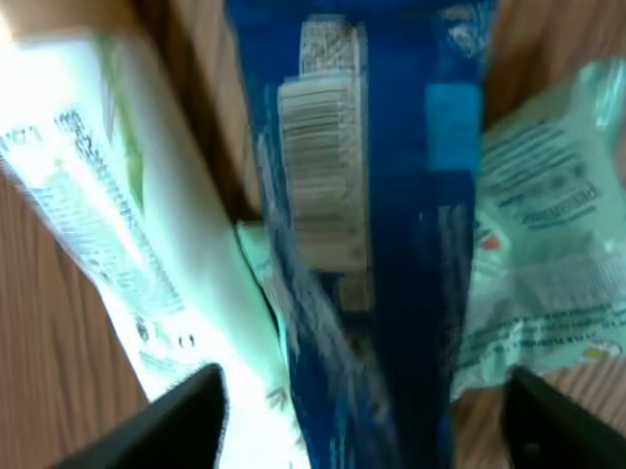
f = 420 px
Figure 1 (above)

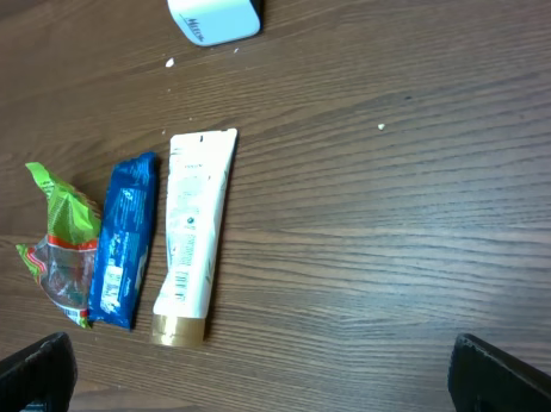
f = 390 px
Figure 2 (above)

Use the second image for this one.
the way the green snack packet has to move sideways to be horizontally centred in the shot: right.
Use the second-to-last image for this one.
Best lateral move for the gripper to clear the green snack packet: left.
